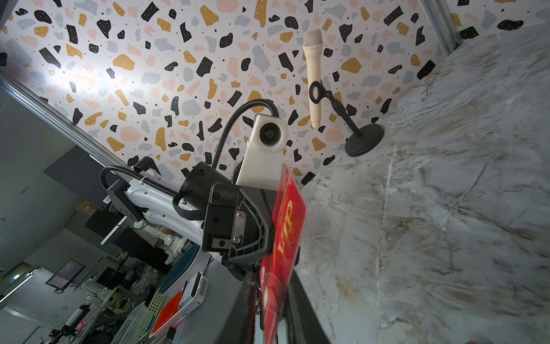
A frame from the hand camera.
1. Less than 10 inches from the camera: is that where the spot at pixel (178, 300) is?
No
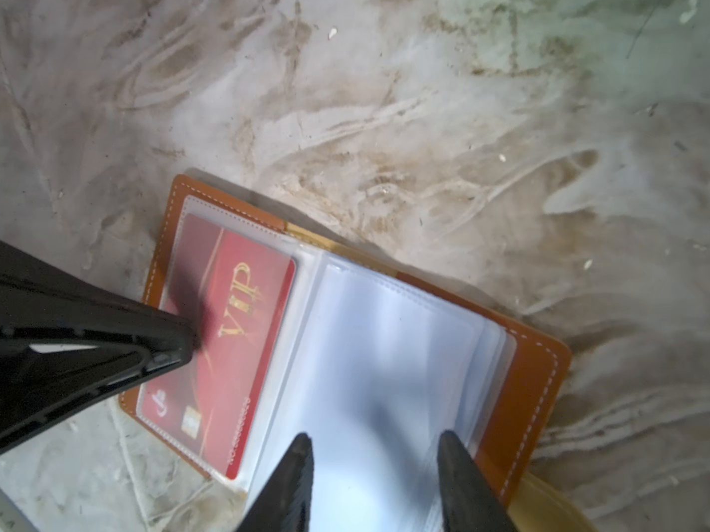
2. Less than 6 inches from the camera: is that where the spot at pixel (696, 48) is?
Yes
